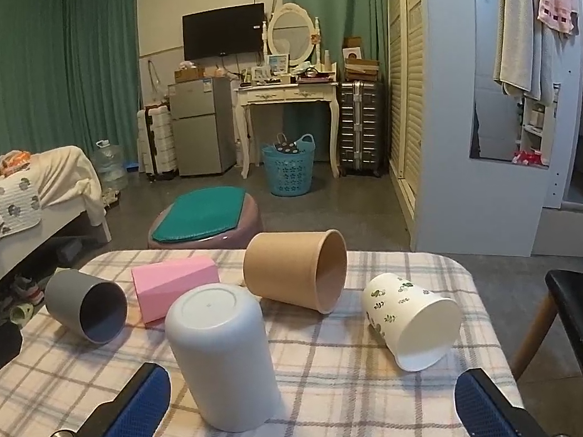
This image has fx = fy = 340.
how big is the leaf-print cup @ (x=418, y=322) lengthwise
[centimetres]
9.4cm
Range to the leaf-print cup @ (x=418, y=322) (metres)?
0.262m
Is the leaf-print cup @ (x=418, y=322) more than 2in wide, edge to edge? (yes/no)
yes
